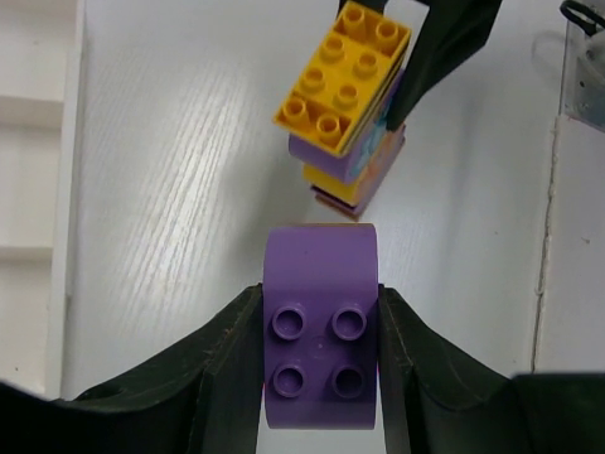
Estimate how far from the lens the surface at (83, 96) is. -> The range from the camera to the surface at (83, 96) is 0.345 m.
Tell me the distance between the surface at (83, 96) and the surface at (125, 126). -> The estimated distance from the surface at (125, 126) to the surface at (83, 96) is 0.032 m.
need distance the surface at (243, 435) to the surface at (86, 396) -> The estimated distance from the surface at (86, 396) to the surface at (243, 435) is 0.044 m.
Along the optical axis, what's the offset from the surface at (243, 435) to the surface at (168, 0)? -> The front-to-back separation from the surface at (243, 435) back to the surface at (168, 0) is 0.271 m.
From the camera's point of view, which is nearer: the surface at (524, 188) or the surface at (125, 126)? -> Between the surface at (524, 188) and the surface at (125, 126), the one that comes first in depth is the surface at (125, 126).
I need to know which is nearer the camera, the surface at (300, 204) or the surface at (86, 396). -> In the comparison between the surface at (300, 204) and the surface at (86, 396), the closer to the camera is the surface at (86, 396).
